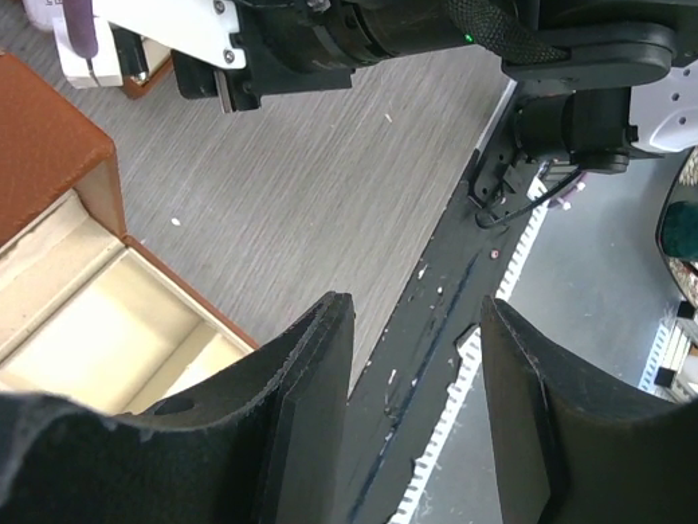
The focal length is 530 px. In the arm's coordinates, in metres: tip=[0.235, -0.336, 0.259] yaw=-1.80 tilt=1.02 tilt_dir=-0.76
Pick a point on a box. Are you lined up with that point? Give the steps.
Box: at (101, 328)
Going straight down, the gripper lands at: (173, 252)
Offset right in the picture ≈ -0.043 m
Offset up in the picture ≈ -0.042 m
Picture right, in the arm's axes = (cos(yaw), sin(yaw)) = (cos(-1.80), sin(-1.80)) = (-0.227, -0.974)
Picture up, in the arm's axes = (-sin(yaw), cos(yaw)) = (0.974, -0.227)
Move = offset right × picture right + offset up × picture up = -0.043 × (-0.227, -0.974) + (-0.042) × (0.974, -0.227) = (-0.031, 0.051) m
Goal = tip + move = (0.235, -0.336) + (-0.031, 0.051) = (0.204, -0.285) m
Distance to move = √((-0.031)² + 0.051²) = 0.060 m
Lined up (within 0.02 m)? 0.060 ≥ 0.02, so no
